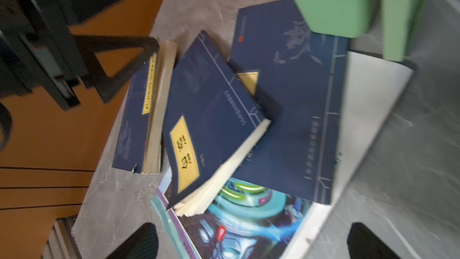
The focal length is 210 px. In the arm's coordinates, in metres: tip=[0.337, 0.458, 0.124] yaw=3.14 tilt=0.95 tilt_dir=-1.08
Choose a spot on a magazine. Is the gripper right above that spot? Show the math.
Magazine: pixel (237, 224)
Spot straight below the gripper: (315, 214)
Gap right in the image ~ -0.079 m
Gap up in the image ~ -0.012 m
Image right, in the arm's axes = (cos(yaw), sin(yaw)) = (cos(3.14), sin(3.14)) = (-1.000, 0.002)
Image up, in the arm's axes = (-sin(yaw), cos(yaw)) = (-0.002, -1.000)
Move = gap right * image right + gap up * image up = -0.079 * (-1.000, 0.002) + (-0.012) * (-0.002, -1.000) = (0.079, 0.012) m
Goal = tip + move = (0.337, 0.458) + (0.079, 0.012) = (0.416, 0.470) m
Length of the move = sqrt(0.079**2 + 0.012**2) = 0.080 m
Lined up (within 0.02 m)? 0.080 >= 0.02, so no
